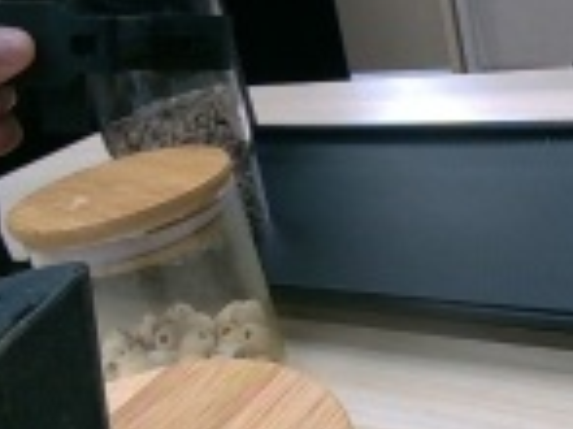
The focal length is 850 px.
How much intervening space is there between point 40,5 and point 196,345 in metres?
0.171

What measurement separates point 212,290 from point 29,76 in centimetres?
15.4

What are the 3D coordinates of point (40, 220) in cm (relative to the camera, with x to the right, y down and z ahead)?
(-7.0, 0.2, 26.4)

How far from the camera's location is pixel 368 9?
2180 mm

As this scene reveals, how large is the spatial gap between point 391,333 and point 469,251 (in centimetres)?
5.6

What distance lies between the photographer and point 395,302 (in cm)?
34.4

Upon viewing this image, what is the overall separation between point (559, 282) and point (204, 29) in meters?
0.184

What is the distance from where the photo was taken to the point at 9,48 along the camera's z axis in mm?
353

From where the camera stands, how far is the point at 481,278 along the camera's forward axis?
0.342 meters

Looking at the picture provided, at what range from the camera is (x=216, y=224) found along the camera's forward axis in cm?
26.7

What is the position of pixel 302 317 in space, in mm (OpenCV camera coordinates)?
(8, 45, 376)

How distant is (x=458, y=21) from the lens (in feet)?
6.698

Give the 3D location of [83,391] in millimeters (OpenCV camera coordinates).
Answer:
(-21, 19, 95)

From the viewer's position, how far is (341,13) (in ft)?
7.316

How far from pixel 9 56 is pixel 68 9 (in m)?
0.031

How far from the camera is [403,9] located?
2.118 meters

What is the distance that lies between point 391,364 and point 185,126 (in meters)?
0.138

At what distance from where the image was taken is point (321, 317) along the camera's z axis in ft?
1.216
